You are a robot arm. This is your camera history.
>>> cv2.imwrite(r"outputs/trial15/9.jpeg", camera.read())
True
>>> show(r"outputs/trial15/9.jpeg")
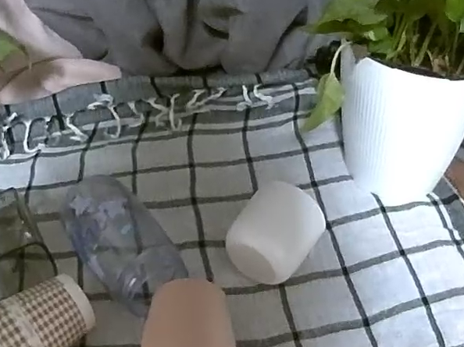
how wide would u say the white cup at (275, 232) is Close to 2.5 inches.
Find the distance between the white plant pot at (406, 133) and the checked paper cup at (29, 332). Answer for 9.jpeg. Around 13.6 inches.
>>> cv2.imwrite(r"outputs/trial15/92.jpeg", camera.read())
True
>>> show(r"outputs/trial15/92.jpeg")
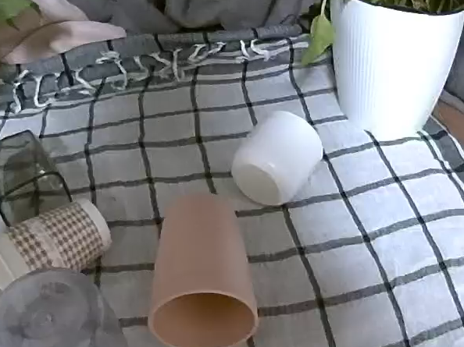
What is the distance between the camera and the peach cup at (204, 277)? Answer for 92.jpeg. Roughly 12.0 inches.
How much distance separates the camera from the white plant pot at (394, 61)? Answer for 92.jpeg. The white plant pot at (394, 61) sits about 15.5 inches away.
